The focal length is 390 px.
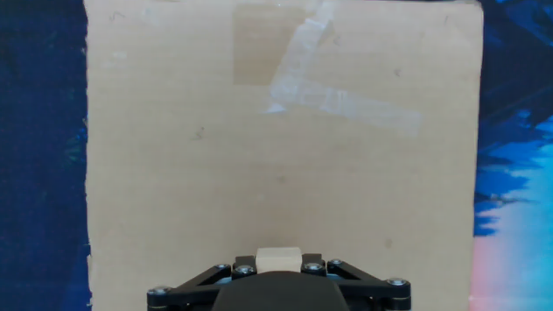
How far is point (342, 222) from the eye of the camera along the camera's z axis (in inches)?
11.81

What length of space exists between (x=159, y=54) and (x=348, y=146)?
15.6 cm

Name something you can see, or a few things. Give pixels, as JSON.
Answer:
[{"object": "small tan block", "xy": [278, 258]}]

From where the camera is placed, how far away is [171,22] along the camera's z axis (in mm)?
295

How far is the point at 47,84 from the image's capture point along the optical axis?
0.298 meters

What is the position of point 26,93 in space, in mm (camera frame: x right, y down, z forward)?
(-186, -46, 298)

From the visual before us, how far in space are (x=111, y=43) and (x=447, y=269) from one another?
307mm

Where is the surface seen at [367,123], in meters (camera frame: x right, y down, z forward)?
(0.068, -0.024, 0.297)

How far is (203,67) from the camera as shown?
295mm

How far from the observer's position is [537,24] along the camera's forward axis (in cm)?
30.3

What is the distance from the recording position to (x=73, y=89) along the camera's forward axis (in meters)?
0.298

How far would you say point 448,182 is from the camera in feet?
0.991

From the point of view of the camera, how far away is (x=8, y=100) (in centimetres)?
29.8

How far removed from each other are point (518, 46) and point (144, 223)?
12.40 inches

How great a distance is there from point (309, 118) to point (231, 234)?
105 mm
